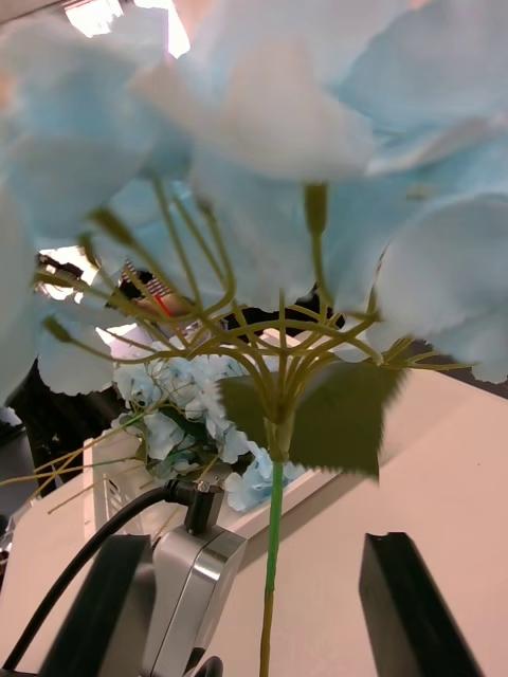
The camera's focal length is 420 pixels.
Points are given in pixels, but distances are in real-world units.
The point at (165, 462) lies at a distance from the point at (398, 477) of about 0.335 meters.
The vector from the point at (64, 510) to the point at (181, 389) has a length of 0.379 meters.
From the viewpoint of this photo, the point at (295, 652) is 0.383 meters away.
The distance between the camera and the point at (178, 471) comes out to 0.647 meters.
